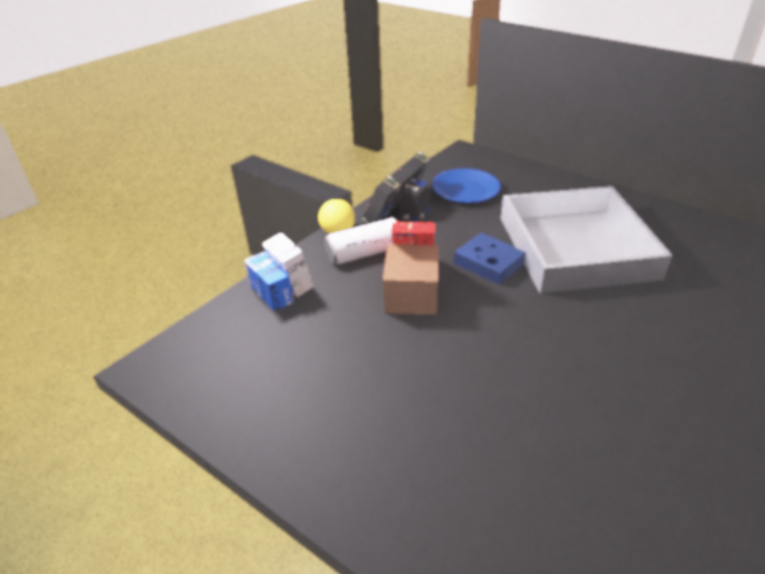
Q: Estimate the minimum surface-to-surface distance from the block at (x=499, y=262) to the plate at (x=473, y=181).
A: 5.0 inches
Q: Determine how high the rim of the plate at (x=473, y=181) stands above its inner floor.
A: 0.5 inches
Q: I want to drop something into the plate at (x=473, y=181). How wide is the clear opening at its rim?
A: 5.4 inches
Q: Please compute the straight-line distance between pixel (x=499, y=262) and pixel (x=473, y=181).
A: 13.0 inches
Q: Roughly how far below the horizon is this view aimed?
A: 38°
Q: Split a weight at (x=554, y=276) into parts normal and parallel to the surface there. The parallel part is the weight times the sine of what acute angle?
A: 89°
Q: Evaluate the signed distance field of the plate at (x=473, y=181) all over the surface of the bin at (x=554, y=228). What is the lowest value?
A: 2.2 inches
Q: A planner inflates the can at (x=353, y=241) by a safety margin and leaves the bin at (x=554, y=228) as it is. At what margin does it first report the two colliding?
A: 8.2 inches
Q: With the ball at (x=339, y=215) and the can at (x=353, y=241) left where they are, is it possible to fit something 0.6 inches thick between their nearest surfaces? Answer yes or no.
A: yes
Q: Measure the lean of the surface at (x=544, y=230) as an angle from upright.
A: 90°
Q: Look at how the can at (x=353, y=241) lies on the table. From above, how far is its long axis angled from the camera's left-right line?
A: 24°
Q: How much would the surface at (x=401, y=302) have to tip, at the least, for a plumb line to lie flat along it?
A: 0°
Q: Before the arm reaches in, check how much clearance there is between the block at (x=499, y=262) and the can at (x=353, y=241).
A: 4.0 inches
